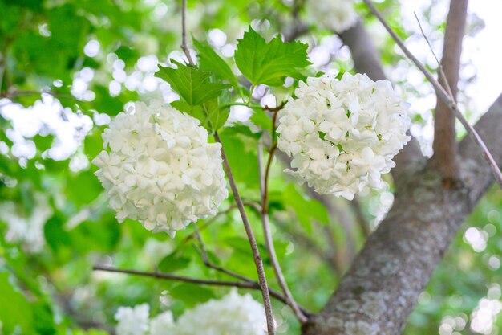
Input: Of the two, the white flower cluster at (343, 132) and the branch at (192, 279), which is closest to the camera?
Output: Comparing the white flower cluster at (343, 132) with the branch at (192, 279), the nearer to the camera is the white flower cluster.
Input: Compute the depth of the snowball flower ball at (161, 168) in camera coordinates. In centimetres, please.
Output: The distance between the lens and the snowball flower ball at (161, 168) is 42.9 centimetres.
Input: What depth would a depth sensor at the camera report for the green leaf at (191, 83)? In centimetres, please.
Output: The camera sees the green leaf at (191, 83) at a depth of 45.5 centimetres.
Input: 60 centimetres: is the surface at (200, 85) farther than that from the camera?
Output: No.
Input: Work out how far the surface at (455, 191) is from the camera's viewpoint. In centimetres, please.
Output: Looking through the camera, the surface at (455, 191) is about 67.8 centimetres away.
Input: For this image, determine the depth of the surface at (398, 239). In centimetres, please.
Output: The distance from the camera to the surface at (398, 239) is 63.3 centimetres.
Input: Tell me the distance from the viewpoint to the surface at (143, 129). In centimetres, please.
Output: From the lens, the surface at (143, 129) is about 43.7 centimetres away.
